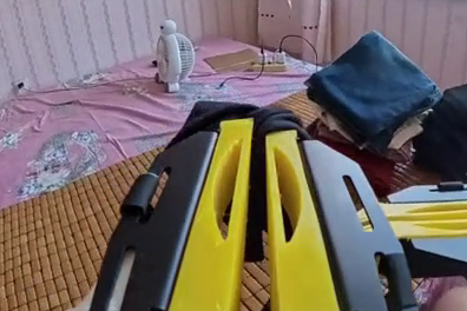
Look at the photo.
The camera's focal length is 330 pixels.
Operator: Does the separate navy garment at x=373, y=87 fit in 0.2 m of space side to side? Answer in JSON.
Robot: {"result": false}
